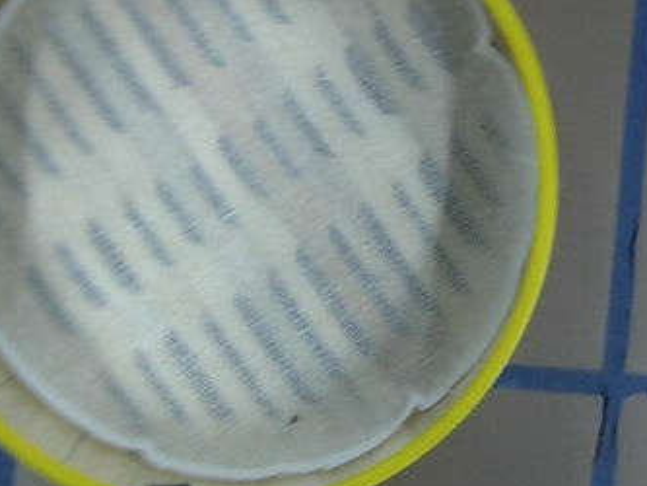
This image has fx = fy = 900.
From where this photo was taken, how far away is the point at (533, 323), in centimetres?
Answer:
35.9 centimetres
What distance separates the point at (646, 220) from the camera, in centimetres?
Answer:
35.2 centimetres
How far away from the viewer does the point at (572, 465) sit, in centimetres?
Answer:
36.6 centimetres
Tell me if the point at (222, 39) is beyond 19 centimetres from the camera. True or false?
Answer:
true
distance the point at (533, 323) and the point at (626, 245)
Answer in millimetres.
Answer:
49 millimetres
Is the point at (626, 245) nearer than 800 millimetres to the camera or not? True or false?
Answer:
true
